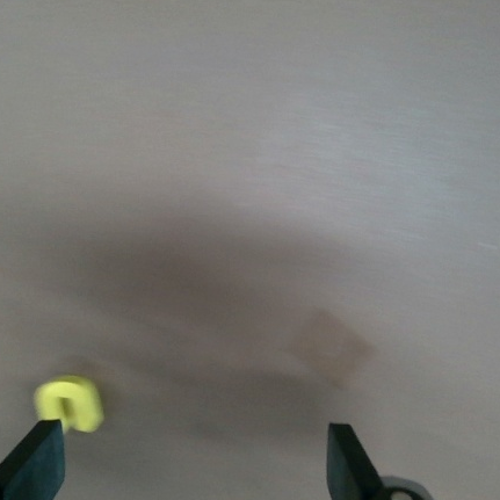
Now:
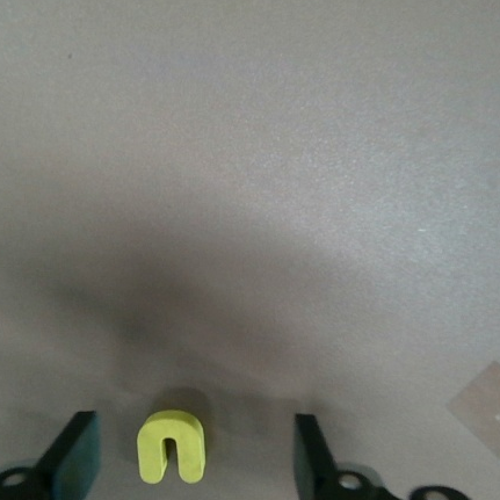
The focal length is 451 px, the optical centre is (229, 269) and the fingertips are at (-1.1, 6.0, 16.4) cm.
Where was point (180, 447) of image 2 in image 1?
[73, 403]
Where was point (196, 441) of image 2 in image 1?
[84, 397]
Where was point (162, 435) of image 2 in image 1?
[58, 395]
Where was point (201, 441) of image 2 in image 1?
[93, 398]
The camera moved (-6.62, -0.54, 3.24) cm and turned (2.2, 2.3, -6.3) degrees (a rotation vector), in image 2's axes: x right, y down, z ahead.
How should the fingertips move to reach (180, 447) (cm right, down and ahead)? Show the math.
Match in image 1: (73, 403)
Lens distortion: small
Corrected for the turn = (73, 403) rotated by (-2.2, -2.3, 6.3) degrees = (35, 405)
Parallax in x = 35 - 180 = -145 px
Pixels from centre = 35 - 229 = -194 px
Depth = (focal length * move right - pixels from centre * move ahead) / parallax = (451 * (-6.62) - (-194) * 3.24) / (-145) = (-2985.62 - (-628.56)) / (-145) = -2357.06 / (-145) = 16.3 cm
Right of the camera = (x - centre x) * depth / focal length = (180 - 229) * 16.3 / 451 = -1.8 cm
Down from the camera = (y - centre y) * depth / focal length = (447 - 269) * 16.3 / 451 = 6.4 cm
From the fingertips = (right, down, depth) - fingertips = (-1.8, 6.4, 16.3) - (-1.1, 6.0, 16.4) = (-0.7, 0.4, -0.1) cm
Between the fingers? yes
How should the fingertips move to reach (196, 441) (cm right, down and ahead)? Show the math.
Match in image 1: (84, 397)
Lens distortion: small
Corrected for the turn = (84, 397) rotated by (-2.2, -2.3, 6.3) degrees = (47, 400)
Parallax in x = 47 - 196 = -149 px
Pixels from centre = 47 - 229 = -182 px
Depth = (focal length * move right - pixels from centre * move ahead) / parallax = (451 * (-6.62) - (-182) * 3.24) / (-149) = (-2985.62 - (-589.68)) / (-149) = -2395.94 / (-149) = 16.1 cm
Right of the camera = (x - centre x) * depth / focal length = (196 - 229) * 16.1 / 451 = -1.2 cm
Down from the camera = (y - centre y) * depth / focal length = (441 - 269) * 16.1 / 451 = 6.1 cm
From the fingertips = (right, down, depth) - fingertips = (-1.2, 6.1, 16.1) - (-1.1, 6.0, 16.4) = (-0.1, 0.1, -0.3) cm
Between the fingers? yes
